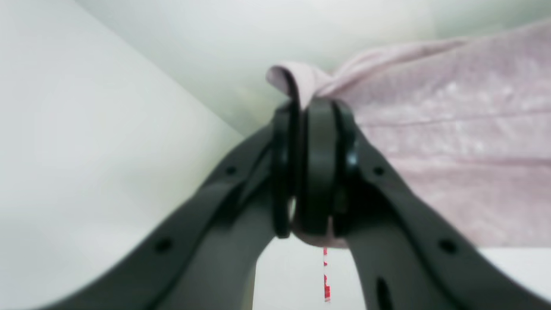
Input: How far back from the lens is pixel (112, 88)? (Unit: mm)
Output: About 678 mm.
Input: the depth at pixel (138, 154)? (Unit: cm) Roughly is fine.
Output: 69 cm, roughly.
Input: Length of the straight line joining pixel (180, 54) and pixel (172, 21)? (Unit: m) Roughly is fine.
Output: ~0.08 m
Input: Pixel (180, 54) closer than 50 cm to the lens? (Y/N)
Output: N
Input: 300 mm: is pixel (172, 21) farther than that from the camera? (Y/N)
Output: Y
